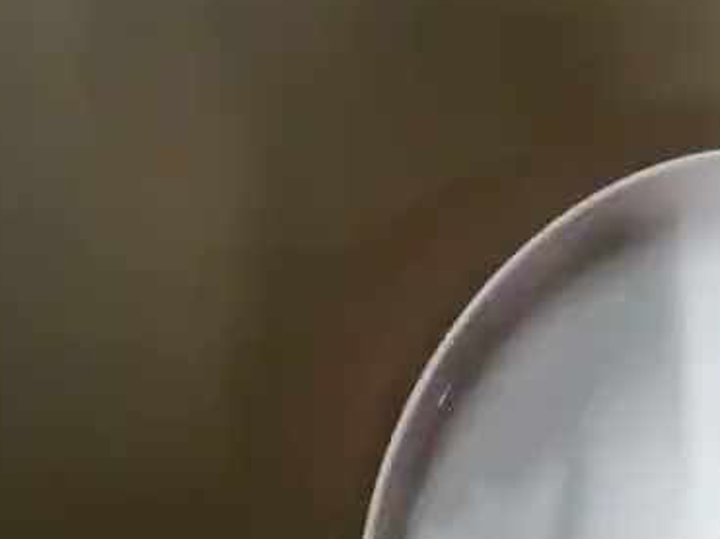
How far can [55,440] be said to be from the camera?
0.476 feet

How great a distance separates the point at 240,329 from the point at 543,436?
7.3 cm

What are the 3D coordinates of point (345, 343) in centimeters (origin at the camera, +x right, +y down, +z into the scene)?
(-0.3, 1.6, 15.9)

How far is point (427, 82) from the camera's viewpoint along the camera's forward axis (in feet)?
0.535

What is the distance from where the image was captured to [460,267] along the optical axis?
165 mm

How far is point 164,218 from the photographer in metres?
0.150

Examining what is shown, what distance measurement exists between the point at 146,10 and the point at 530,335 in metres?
0.103

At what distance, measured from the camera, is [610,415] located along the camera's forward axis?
0.175 meters

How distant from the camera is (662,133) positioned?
0.177m

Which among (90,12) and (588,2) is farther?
(588,2)

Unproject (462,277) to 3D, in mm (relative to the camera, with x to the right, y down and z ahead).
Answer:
(22, 2, 165)

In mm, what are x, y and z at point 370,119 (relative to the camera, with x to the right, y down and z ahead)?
(2, -31, 160)

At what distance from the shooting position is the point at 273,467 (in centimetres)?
15.5

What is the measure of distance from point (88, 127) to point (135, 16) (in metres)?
0.023

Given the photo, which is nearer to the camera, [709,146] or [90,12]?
[90,12]

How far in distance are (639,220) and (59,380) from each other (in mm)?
127

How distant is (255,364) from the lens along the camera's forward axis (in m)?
0.154

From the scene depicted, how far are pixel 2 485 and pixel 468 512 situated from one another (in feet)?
0.309

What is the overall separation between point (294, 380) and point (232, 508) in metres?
0.029

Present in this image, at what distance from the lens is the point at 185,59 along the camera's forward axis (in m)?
0.152

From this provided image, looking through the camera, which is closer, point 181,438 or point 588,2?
point 181,438
